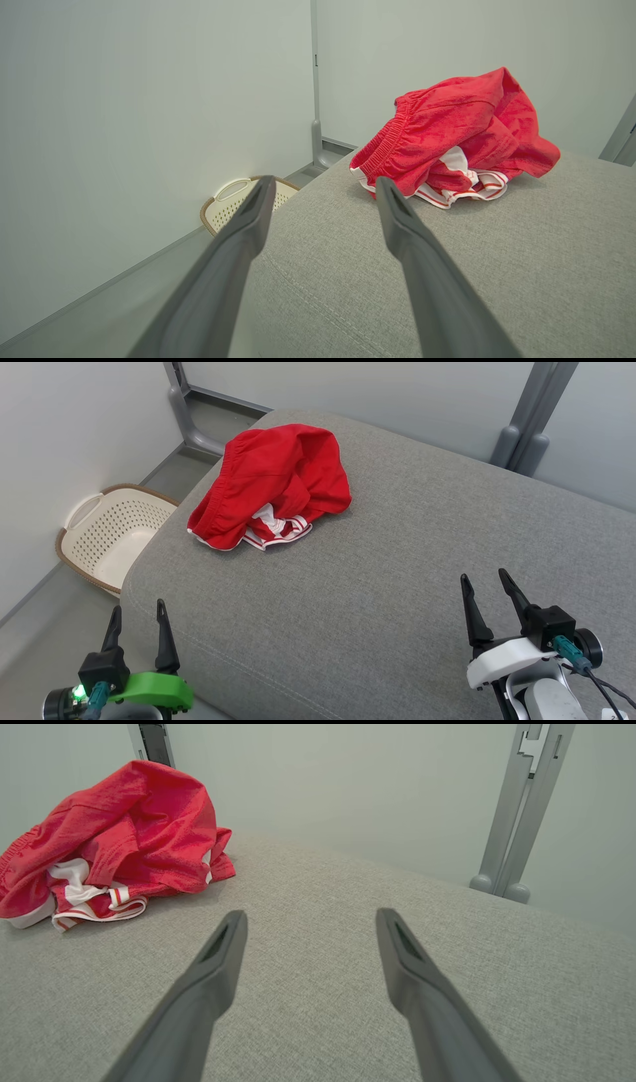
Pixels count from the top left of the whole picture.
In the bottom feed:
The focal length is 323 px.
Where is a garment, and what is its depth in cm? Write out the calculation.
Position in the image: (110, 839)
Edges: (3, 919), (211, 801)
Apparent size = √((211 - 3)² + (919 - 801)²) = 239 px
Actual size ≈ 24.1 cm
Distance from the camera = focal length · actual size / apparent size = 323 · 24.1 / 239 = 32.6 cm
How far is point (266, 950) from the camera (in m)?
0.280
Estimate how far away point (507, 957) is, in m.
0.260
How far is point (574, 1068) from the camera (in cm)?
18.1
